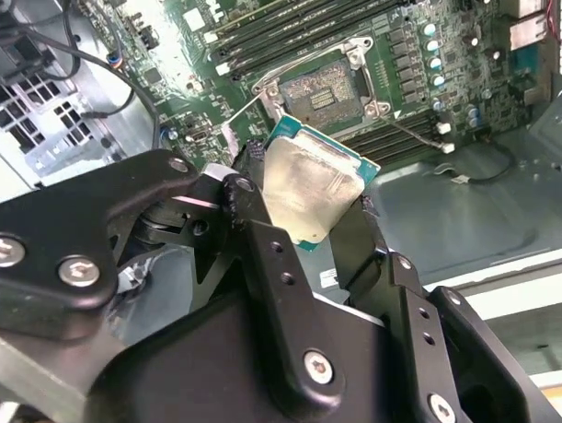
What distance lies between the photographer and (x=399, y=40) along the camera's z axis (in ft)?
0.911

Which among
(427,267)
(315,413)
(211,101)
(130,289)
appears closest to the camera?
(315,413)

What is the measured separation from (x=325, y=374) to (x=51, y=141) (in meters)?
0.304

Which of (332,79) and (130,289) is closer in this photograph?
(332,79)

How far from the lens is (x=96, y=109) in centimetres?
32.8

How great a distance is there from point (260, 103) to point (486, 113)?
194mm

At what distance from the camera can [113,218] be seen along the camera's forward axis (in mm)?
77

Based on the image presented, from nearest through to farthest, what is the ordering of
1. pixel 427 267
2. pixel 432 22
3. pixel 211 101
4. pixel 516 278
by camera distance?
pixel 516 278
pixel 427 267
pixel 432 22
pixel 211 101

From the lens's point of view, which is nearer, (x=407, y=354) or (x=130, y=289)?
(x=407, y=354)

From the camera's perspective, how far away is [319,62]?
28.8 cm

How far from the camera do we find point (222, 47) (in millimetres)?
275

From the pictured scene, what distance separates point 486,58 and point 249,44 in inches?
7.35

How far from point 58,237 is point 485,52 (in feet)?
1.057

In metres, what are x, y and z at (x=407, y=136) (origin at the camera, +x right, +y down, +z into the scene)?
(0.112, -0.066, 0.324)

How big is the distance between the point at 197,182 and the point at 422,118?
260mm

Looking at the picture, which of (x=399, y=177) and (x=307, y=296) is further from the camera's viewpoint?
(x=399, y=177)

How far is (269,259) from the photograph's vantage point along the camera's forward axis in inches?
3.22

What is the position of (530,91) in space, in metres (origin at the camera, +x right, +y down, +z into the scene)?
(0.191, -0.092, 0.276)

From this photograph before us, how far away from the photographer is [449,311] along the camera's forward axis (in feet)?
0.347

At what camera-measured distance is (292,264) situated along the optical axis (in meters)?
0.085

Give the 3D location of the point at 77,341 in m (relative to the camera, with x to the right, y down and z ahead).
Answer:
(-0.033, 0.021, 0.060)

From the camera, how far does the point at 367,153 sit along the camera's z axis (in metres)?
0.333

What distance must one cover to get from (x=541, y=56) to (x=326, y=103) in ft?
0.531
